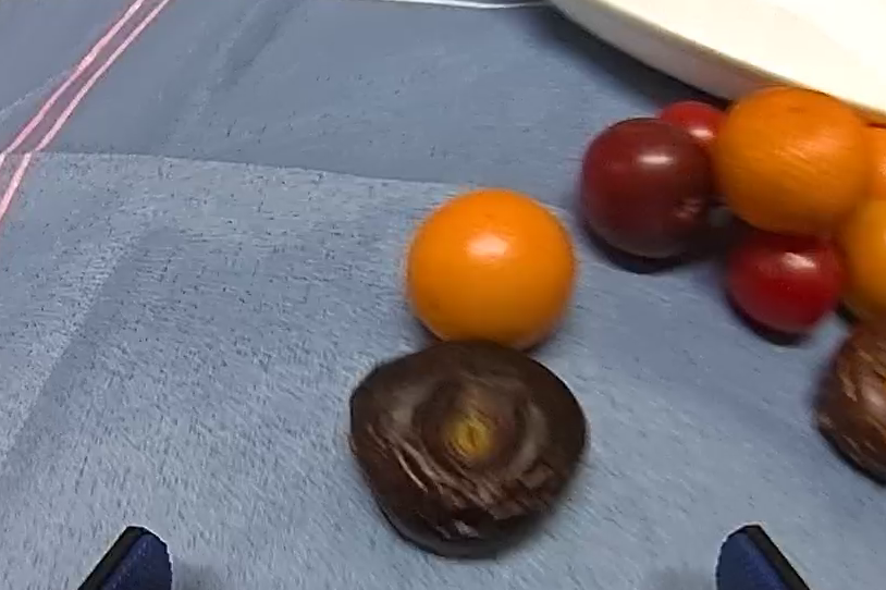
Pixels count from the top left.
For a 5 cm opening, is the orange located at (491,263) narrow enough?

Yes.

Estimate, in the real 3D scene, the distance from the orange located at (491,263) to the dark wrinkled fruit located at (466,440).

Straight-line distance, the orange located at (491,263) to the dark wrinkled fruit located at (466,440): 3.8 cm.

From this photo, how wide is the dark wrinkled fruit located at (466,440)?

The dark wrinkled fruit located at (466,440) measures 4.3 cm across.

